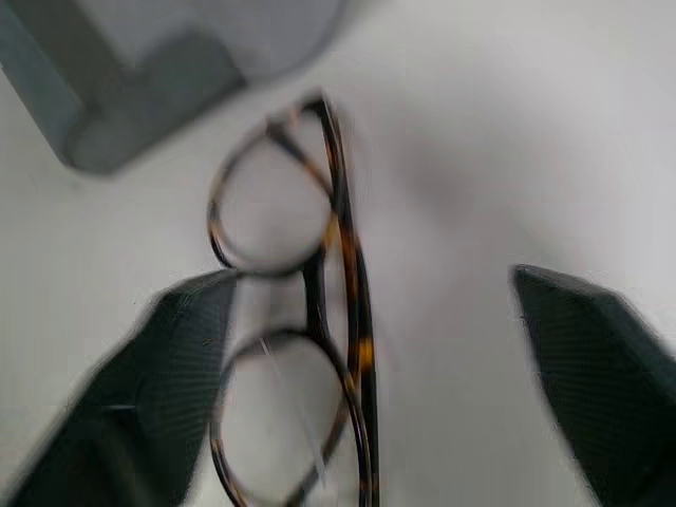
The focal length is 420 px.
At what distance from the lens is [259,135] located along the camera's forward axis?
146 millimetres

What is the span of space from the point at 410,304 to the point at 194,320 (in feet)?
0.242

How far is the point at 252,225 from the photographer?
137 mm

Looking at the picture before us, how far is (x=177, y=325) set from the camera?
0.070 meters

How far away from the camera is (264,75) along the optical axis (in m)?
0.152

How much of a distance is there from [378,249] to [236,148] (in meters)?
0.061

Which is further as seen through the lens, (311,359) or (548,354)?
(311,359)

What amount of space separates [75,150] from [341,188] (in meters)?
0.083

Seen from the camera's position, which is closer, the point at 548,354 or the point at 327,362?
the point at 548,354

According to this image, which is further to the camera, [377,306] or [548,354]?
[377,306]

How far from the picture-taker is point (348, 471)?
117 mm

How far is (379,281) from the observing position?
133 mm

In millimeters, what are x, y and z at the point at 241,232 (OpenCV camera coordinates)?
(-30, -7, 137)

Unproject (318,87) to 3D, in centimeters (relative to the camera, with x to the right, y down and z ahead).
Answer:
(-0.5, -6.0, 15.1)

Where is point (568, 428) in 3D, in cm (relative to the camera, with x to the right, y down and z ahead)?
(4.4, 3.3, 7.6)

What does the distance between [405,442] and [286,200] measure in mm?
83

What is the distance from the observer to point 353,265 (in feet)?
0.439

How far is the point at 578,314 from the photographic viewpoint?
0.246ft

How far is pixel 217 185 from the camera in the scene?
0.141 meters

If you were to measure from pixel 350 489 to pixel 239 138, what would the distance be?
0.384 ft

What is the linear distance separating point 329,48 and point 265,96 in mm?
31
